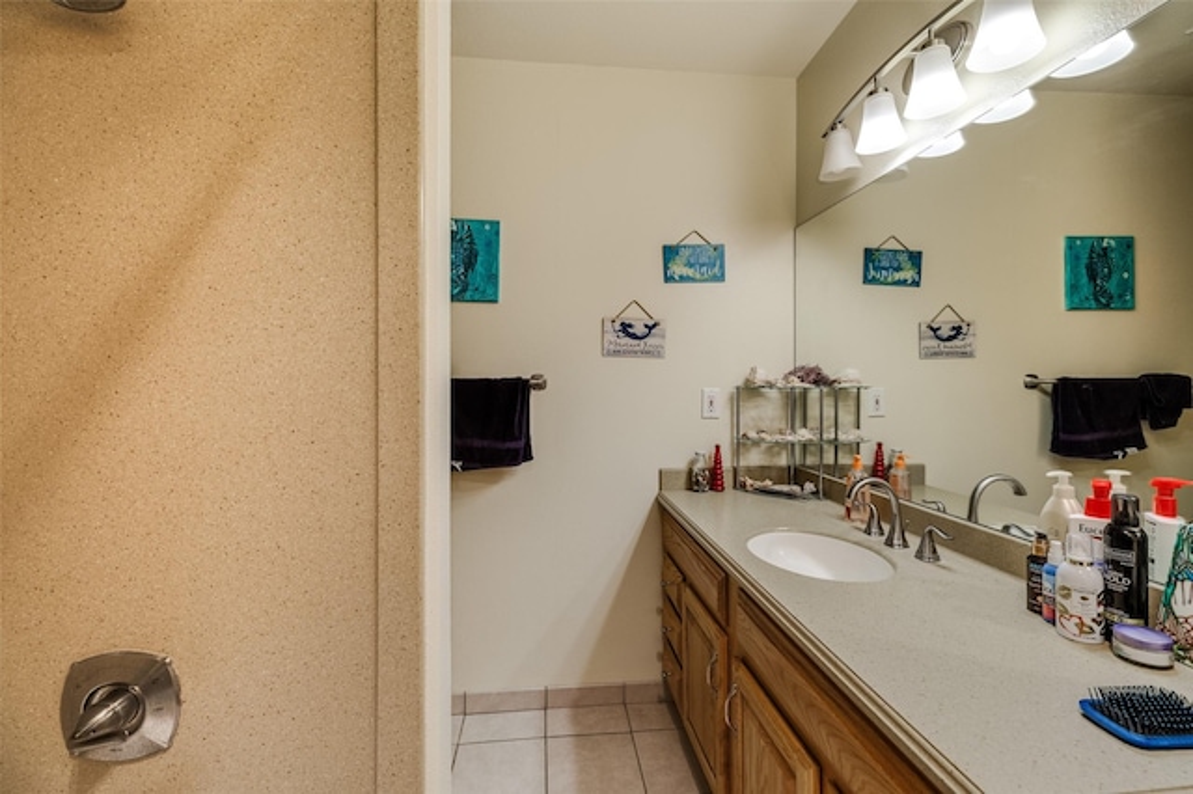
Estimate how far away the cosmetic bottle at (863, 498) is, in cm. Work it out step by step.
Edges: (859, 453), (856, 522)
True size ≈ 21.7 cm
Apparent size = √((859 − 856)² + (522 − 453)²) = 69 px
Focal length ≈ 480 px
Distance = focal length × true size ÷ apparent size = 480 × 21.7 ÷ 69 = 151.0 cm
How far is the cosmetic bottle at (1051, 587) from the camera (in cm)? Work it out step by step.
Edges: (1055, 540), (1044, 621)
True size ≈ 14.7 cm
Apparent size = √((1055 − 1044)² + (621 − 540)²) = 82 px
Distance = focal length × true size ÷ apparent size = 480 × 14.7 ÷ 82 = 86.0 cm
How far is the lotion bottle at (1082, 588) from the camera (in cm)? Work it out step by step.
Edges: (1080, 533), (1079, 643)
True size ≈ 18.2 cm
Apparent size = √((1080 − 1079)² + (643 − 533)²) = 110 px
Distance = focal length × true size ÷ apparent size = 480 × 18.2 ÷ 110 = 79.4 cm
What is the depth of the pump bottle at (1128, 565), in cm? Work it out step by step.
Edges: (1125, 493), (1125, 621)
True size ≈ 20.9 cm
Apparent size = 621 − 493 = 128 px
Distance = focal length × true size ÷ apparent size = 480 × 20.9 ÷ 128 = 78.4 cm
